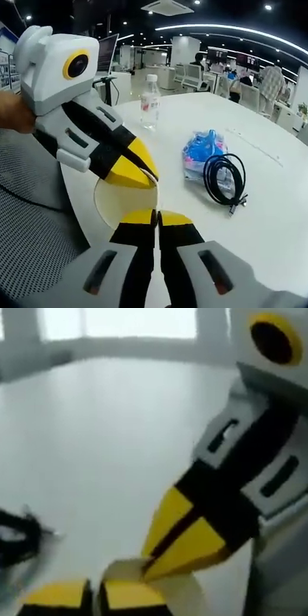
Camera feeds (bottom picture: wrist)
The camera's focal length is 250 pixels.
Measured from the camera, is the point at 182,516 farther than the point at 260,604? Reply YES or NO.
NO
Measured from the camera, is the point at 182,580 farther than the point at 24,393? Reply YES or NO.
NO
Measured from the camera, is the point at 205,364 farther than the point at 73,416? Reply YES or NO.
YES
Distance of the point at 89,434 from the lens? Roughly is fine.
approx. 547 millimetres
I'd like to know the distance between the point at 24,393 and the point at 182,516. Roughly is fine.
approx. 974 millimetres
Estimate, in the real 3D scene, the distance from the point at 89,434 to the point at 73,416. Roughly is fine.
approx. 145 millimetres
